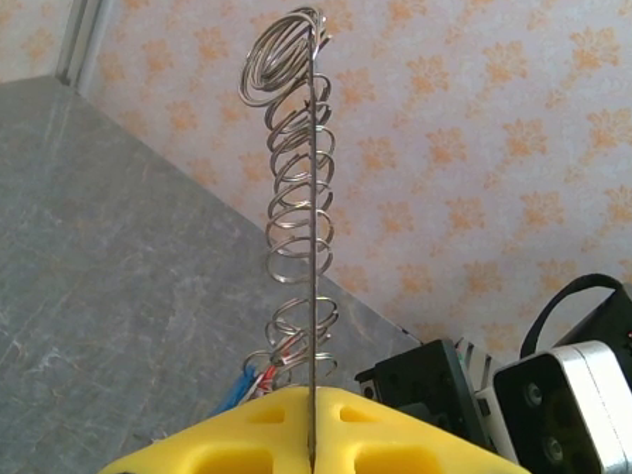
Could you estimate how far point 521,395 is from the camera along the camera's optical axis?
203 millimetres

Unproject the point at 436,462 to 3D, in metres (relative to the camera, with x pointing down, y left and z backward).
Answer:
(0.028, -0.015, -0.070)

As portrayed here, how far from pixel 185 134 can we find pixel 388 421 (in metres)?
0.822

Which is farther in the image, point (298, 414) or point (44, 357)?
point (44, 357)

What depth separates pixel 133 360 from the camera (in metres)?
0.516

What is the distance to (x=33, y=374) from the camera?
18.07 inches

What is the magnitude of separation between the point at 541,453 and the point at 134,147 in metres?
0.703

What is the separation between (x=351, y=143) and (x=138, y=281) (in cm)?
34.0

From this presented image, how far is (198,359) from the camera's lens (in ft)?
1.819

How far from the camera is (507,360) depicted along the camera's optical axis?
79.7 cm

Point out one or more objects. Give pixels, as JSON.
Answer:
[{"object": "rings", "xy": [291, 151]}]

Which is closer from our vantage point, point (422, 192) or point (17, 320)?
point (17, 320)

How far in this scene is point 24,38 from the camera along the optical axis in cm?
76.2

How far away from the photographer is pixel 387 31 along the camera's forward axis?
68.5cm

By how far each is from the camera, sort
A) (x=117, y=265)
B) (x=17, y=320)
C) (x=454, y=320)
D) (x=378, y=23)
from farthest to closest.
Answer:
(x=454, y=320), (x=378, y=23), (x=117, y=265), (x=17, y=320)

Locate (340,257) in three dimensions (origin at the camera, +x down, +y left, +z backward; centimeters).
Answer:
(3.0, -3.6, -83.0)

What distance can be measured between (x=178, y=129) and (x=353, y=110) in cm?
28.7

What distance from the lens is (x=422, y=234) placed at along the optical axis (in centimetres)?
77.0
